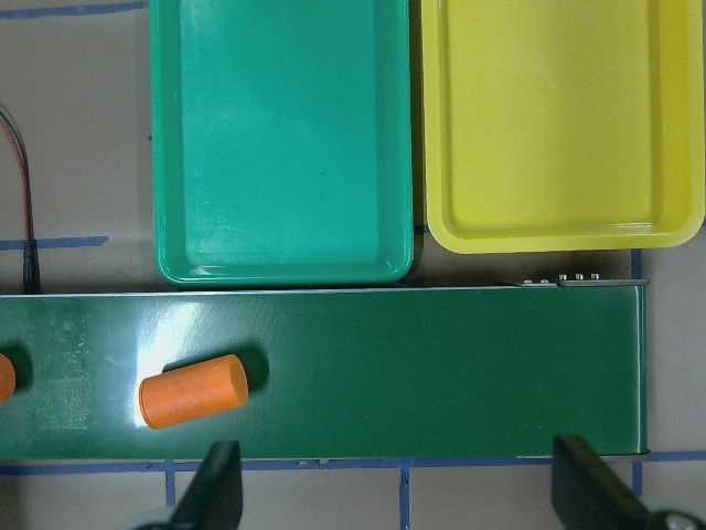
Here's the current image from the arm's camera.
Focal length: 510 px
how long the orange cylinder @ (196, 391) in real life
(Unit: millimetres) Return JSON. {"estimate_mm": 93}
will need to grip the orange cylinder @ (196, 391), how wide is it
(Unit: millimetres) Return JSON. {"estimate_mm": 44}
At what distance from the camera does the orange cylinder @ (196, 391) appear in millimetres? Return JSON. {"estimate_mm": 440}
